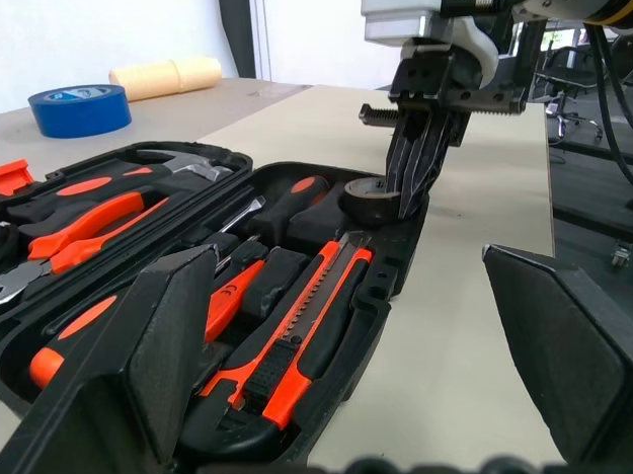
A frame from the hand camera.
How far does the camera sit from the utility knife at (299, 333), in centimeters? 17.8 cm.
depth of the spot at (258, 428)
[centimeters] 13.8 cm.
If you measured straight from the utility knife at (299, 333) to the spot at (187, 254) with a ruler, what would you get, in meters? 0.098 m.
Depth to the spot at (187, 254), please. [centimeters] 9.1 cm.
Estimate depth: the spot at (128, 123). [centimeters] 53.7 cm.
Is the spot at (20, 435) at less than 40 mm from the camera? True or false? False.
